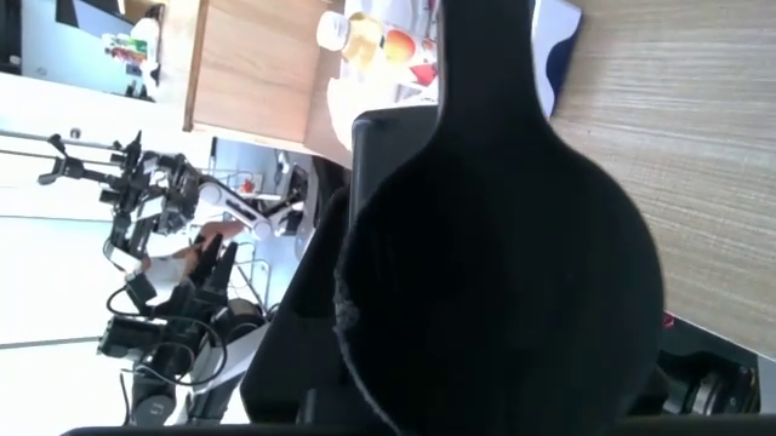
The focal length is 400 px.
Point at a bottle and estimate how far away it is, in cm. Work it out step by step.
Pixel: (392, 55)
Endpoints: (367, 75), (387, 25)
Size in the image = sqrt((387 - 367)^2 + (75 - 25)^2) = 54 px
Real size: about 6.2 cm
Depth = focal length * real size / size in the image = 400 * 6.2 / 54 = 45.9 cm
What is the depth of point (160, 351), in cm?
54.8
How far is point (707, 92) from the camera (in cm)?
28.8
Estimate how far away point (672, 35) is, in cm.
31.0
